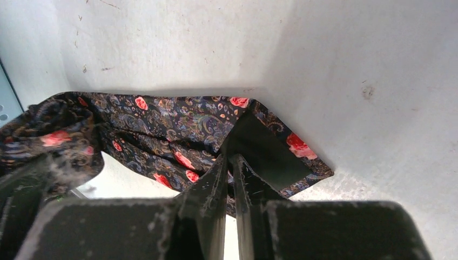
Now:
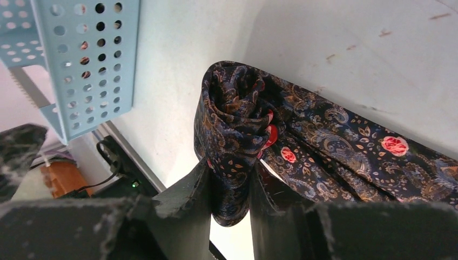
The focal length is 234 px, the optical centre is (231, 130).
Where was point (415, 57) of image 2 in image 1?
[96, 27]
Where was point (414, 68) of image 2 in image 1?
[100, 34]
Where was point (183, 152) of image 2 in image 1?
hidden
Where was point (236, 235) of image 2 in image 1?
hidden
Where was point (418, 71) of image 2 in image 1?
[102, 35]
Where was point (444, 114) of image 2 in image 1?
[125, 57]
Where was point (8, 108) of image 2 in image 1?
out of view
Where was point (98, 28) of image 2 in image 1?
out of view
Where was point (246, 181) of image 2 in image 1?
moved
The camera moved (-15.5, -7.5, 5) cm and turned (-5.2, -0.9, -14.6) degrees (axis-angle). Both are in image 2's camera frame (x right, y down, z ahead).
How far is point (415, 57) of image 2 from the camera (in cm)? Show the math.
Same point in image 1: (96, 27)
Lens distortion: small
With the camera's turn undone = (96, 27) rotated by (5.2, 0.9, 14.6) degrees = (128, -31)
Shift in x = 128 − 415 = -287 px
Pixels from centre = 128 − 231 = -103 px
Depth = (focal length × move right − pixels from centre × move ahead) ÷ shift = (234 × (-15.5) − (-103) × 5) ÷ (-287) = (-3627 − (-515)) ÷ (-287) = -3112 ÷ (-287) = 10.8 cm
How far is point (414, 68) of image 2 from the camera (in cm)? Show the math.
Same point in image 1: (100, 34)
Lens distortion: small
With the camera's turn undone = (100, 34) rotated by (5.2, 0.9, 14.6) degrees = (131, -22)
Shift in x = 131 − 414 = -283 px
Pixels from centre = 131 − 231 = -100 px
Depth = (focal length × move right − pixels from centre × move ahead) ÷ shift = (234 × (-15.5) − (-100) × 5) ÷ (-283) = (-3627 − (-500)) ÷ (-283) = -3127 ÷ (-283) = 11.0 cm
